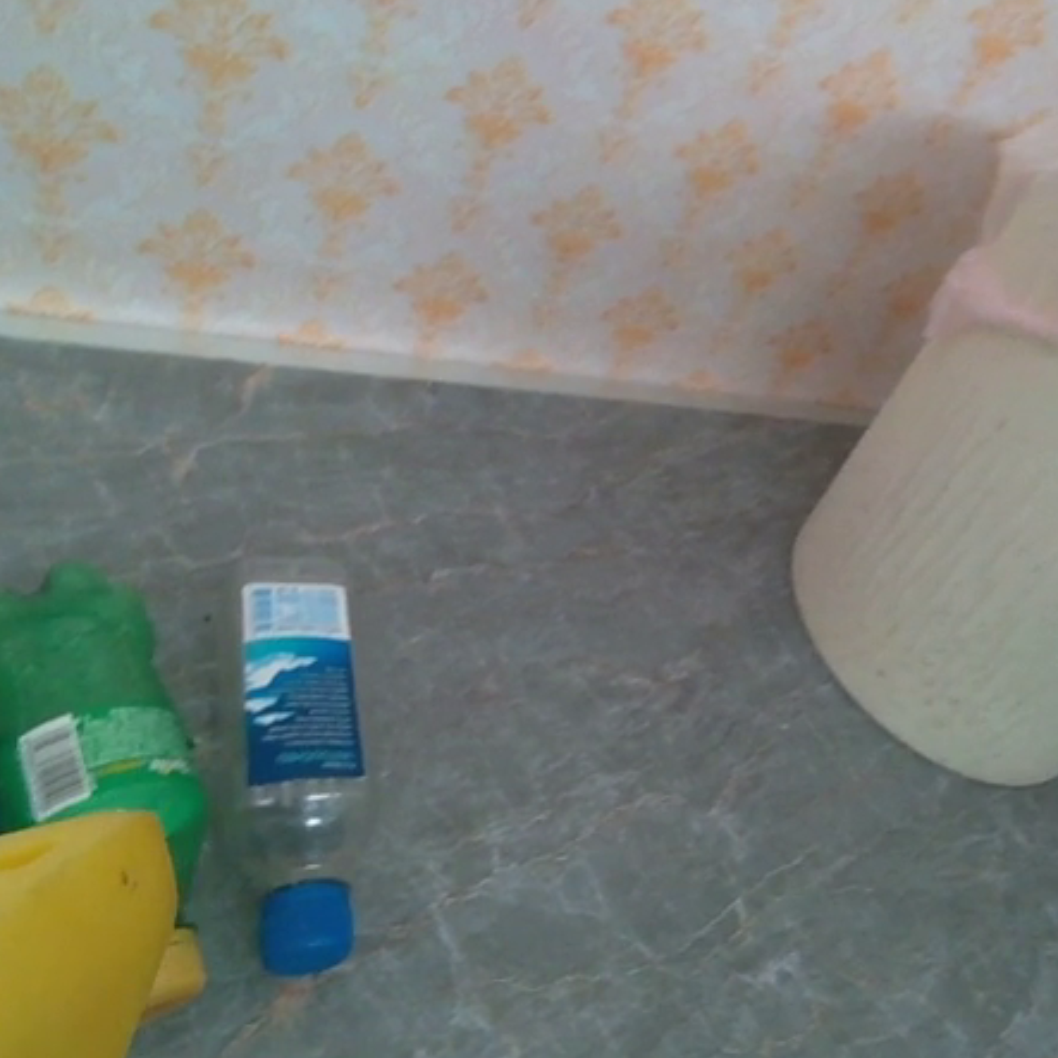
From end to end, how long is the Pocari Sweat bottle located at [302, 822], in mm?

Around 161mm.

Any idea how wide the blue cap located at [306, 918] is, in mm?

Around 30mm.

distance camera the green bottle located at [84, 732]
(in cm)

Around 31cm.

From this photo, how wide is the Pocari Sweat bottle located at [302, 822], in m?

Around 0.04m.

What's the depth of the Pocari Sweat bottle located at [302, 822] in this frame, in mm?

Around 325mm.

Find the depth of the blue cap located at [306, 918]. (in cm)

Around 31cm.

